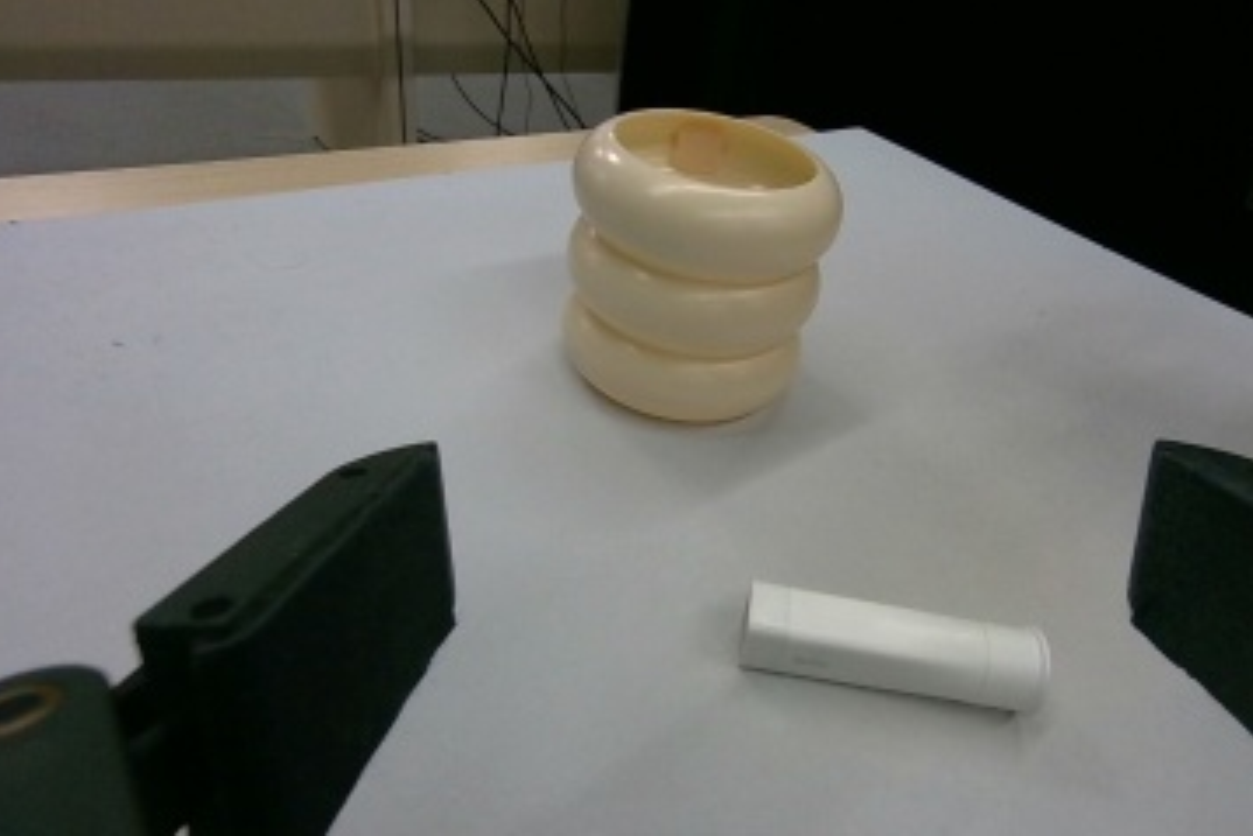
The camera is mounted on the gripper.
Q1. how wide the white tube is? A rough figure will do. Don't use digits.
A1. One inch

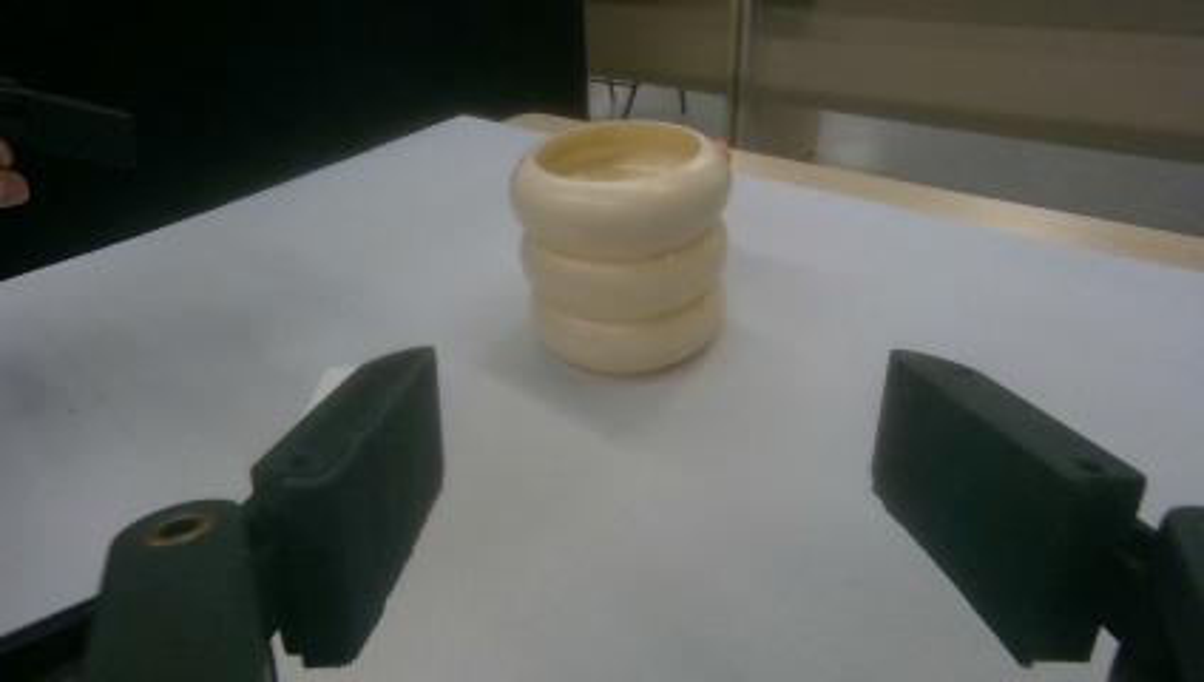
Q2. how wide the cream ribbed cup is? A rough figure will do. Don't use digits.
A2. Four inches

